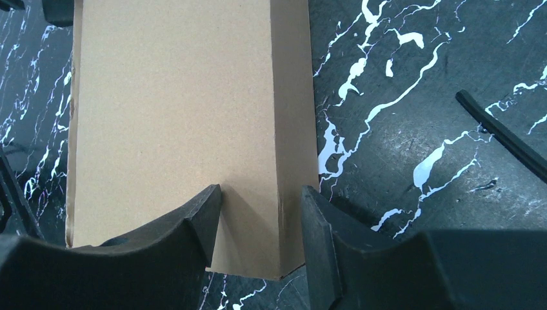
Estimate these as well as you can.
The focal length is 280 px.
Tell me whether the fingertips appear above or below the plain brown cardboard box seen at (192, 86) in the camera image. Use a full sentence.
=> The fingertips appear below the plain brown cardboard box seen at (192, 86) in the camera image.
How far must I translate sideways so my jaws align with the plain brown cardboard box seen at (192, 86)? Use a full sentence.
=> To be in line with the plain brown cardboard box seen at (192, 86), the fingertips should slide 4.0 centimeters left.
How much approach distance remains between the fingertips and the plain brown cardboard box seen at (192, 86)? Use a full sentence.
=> The remaining forward travel before the fingers are even with the plain brown cardboard box seen at (192, 86) is 5.7 centimeters.
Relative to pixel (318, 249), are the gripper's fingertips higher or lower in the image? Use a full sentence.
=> The gripper's fingertips are higher in the image.
